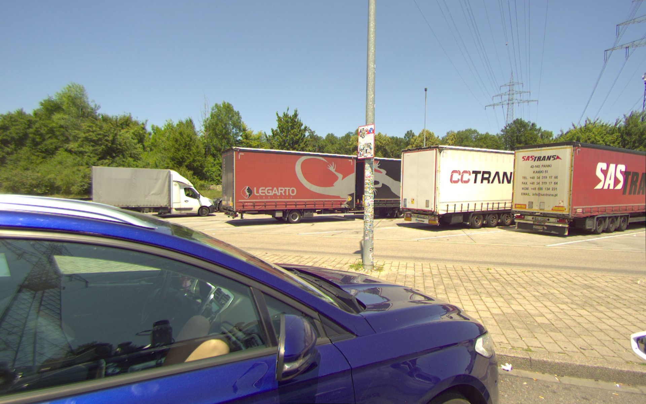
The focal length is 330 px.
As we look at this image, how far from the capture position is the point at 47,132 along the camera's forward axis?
42.3 m

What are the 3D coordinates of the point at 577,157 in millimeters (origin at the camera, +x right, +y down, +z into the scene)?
(11000, -1989, 14457)

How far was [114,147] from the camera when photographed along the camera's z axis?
37.3m

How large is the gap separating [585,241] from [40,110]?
6550 centimetres

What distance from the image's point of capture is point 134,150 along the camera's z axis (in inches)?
1480

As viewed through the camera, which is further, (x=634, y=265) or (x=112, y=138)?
(x=112, y=138)

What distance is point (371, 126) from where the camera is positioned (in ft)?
21.0

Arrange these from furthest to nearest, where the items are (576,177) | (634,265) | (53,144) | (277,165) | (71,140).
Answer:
(53,144) > (71,140) > (277,165) > (576,177) > (634,265)

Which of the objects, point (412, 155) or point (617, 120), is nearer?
point (412, 155)

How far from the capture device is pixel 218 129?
4215cm

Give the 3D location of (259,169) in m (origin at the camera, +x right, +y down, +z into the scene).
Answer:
(-3.60, -1.82, 17.97)

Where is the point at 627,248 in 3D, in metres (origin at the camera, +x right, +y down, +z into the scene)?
(10.26, 1.44, 11.26)

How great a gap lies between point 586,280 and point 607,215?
14.3 m

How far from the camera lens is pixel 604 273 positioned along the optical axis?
623 centimetres

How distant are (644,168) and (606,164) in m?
4.90

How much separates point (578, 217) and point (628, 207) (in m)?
4.85

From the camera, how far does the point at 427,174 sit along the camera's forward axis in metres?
16.2

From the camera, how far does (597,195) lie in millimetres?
15691

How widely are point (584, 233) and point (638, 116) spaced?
1326 inches

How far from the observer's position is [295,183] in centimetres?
1909

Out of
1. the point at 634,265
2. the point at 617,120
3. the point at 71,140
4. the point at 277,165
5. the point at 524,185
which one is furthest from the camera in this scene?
the point at 71,140

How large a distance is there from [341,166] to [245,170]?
6.02 m

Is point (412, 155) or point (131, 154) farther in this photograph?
point (131, 154)
